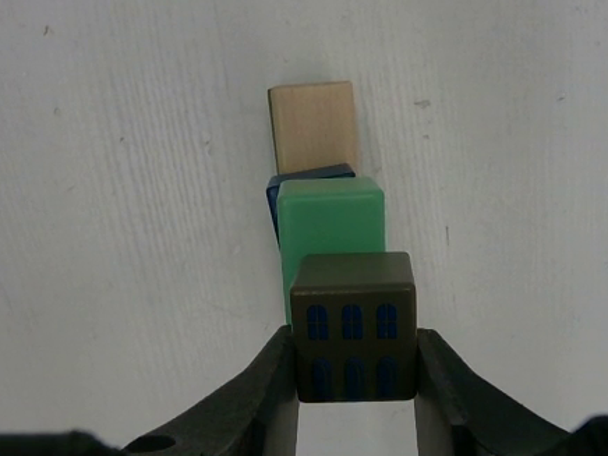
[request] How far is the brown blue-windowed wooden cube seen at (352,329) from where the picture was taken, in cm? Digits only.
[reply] 12.6
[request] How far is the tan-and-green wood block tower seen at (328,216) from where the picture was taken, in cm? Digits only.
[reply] 15.1
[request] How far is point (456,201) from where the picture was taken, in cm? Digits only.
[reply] 25.1
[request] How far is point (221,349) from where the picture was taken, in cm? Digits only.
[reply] 26.8
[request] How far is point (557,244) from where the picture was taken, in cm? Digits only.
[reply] 25.5
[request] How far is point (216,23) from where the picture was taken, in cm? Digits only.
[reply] 23.6
